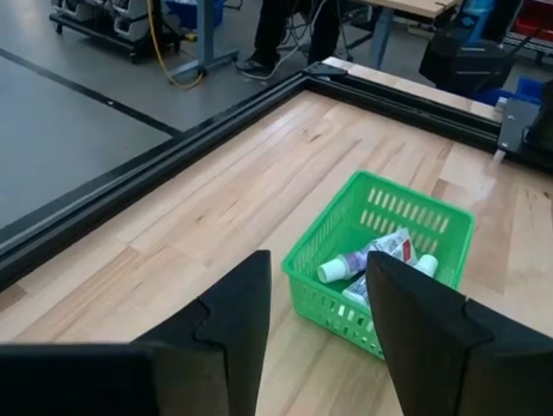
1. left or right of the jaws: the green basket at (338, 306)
right
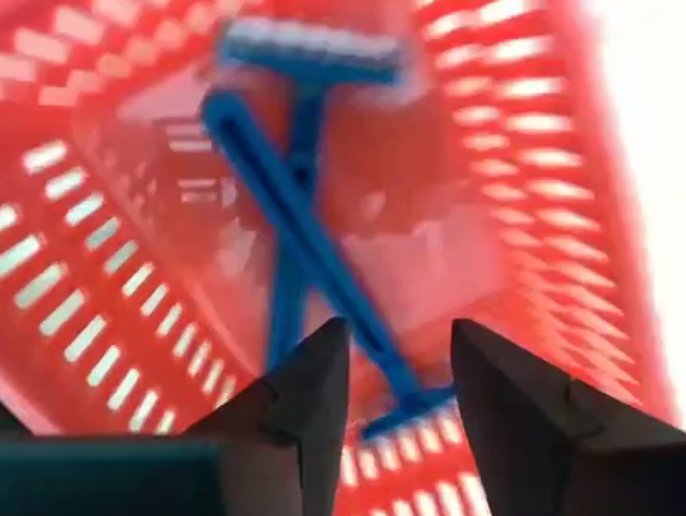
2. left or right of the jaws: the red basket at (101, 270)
left
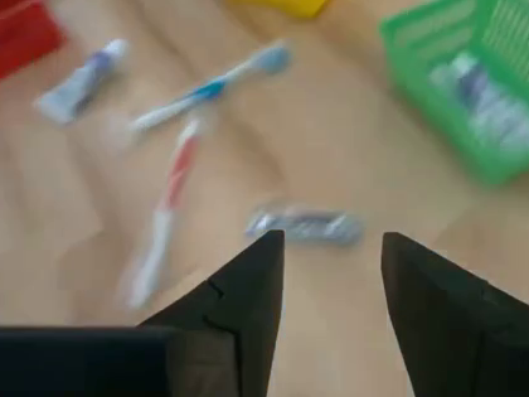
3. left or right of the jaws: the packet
left
